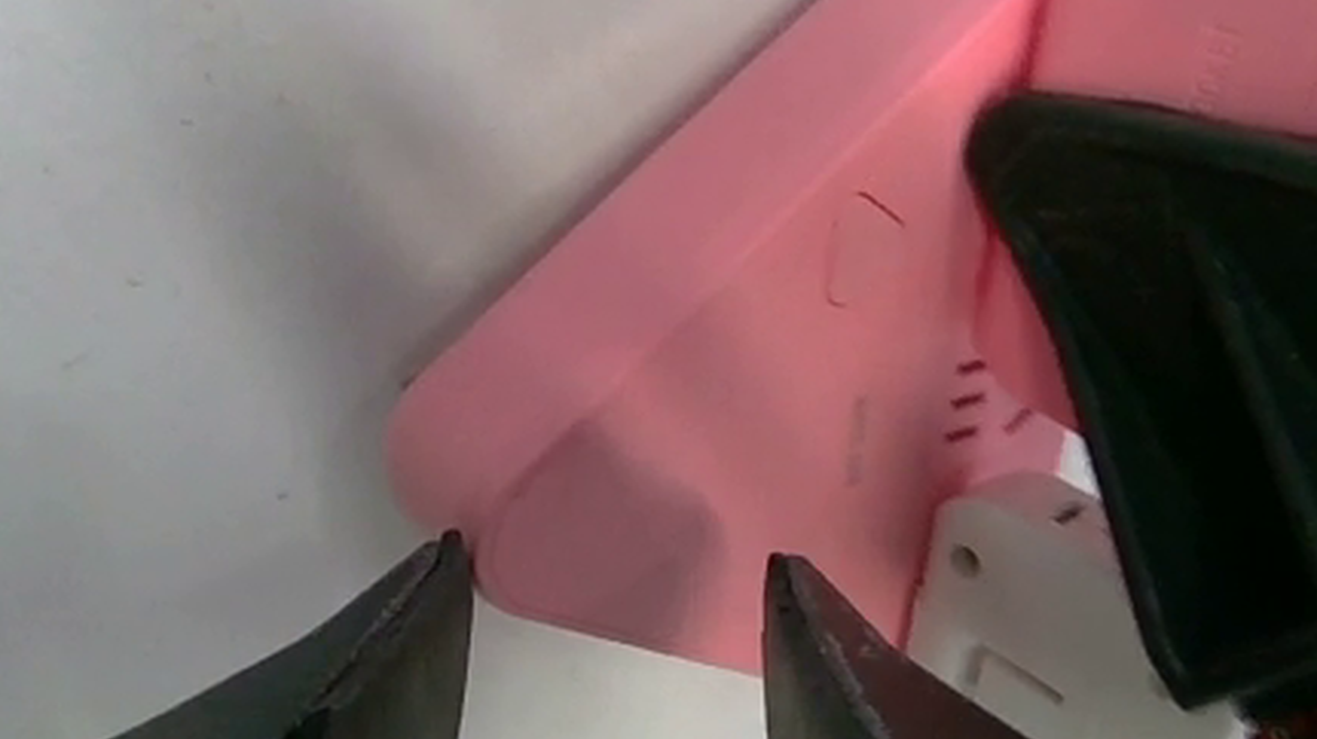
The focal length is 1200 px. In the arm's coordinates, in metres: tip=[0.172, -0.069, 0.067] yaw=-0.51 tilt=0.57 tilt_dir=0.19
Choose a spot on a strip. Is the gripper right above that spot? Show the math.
Strip: at (731, 364)
Where the gripper would land: (588, 534)
Offset right in the picture ≈ 0.023 m
Offset up in the picture ≈ 0.019 m
Picture right, in the arm's axes = (cos(yaw), sin(yaw)) = (cos(-0.51), sin(-0.51)) = (0.873, -0.488)
Picture up, in the arm's axes = (-sin(yaw), cos(yaw)) = (0.488, 0.873)
Move = offset right * picture right + offset up * picture up = 0.023 * (0.873, -0.488) + 0.019 * (0.488, 0.873) = (0.029, 0.005) m
Goal = tip + move = (0.172, -0.069) + (0.029, 0.005) = (0.201, -0.064) m
Length of the move = sqrt(0.029^2 + 0.005^2) = 0.029 m
Lined up (within 0.02 m)? 0.029 >= 0.02, so no
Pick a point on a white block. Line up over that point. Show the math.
White block: at (1037, 609)
Where the gripper would land: (588, 534)
Offset right in the picture ≈ 0.068 m
Offset up in the picture ≈ -0.026 m
Picture right, in the arm's axes = (cos(yaw), sin(yaw)) = (cos(-0.51), sin(-0.51)) = (0.873, -0.488)
Picture up, in the arm's axes = (-sin(yaw), cos(yaw)) = (0.488, 0.873)
Move = offset right * picture right + offset up * picture up = 0.068 * (0.873, -0.488) + (-0.026) * (0.488, 0.873) = (0.047, -0.056) m
Goal = tip + move = (0.172, -0.069) + (0.047, -0.056) = (0.219, -0.125) m
Length of the move = sqrt(0.047^2 + (-0.056)^2) = 0.073 m
Lined up already (within 0.02 m)? 0.073 >= 0.02, so no
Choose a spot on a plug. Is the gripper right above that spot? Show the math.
Plug: at (1266, 44)
Where the gripper would land: (588, 534)
Offset right in the picture ≈ 0.083 m
Offset up in the picture ≈ 0.059 m
Picture right, in the arm's axes = (cos(yaw), sin(yaw)) = (cos(-0.51), sin(-0.51)) = (0.873, -0.488)
Picture up, in the arm's axes = (-sin(yaw), cos(yaw)) = (0.488, 0.873)
Move = offset right * picture right + offset up * picture up = 0.083 * (0.873, -0.488) + 0.059 * (0.488, 0.873) = (0.101, 0.011) m
Goal = tip + move = (0.172, -0.069) + (0.101, 0.011) = (0.273, -0.058) m
Length of the move = sqrt(0.101^2 + 0.011^2) = 0.102 m
Lined up (within 0.02 m)? 0.102 >= 0.02, so no
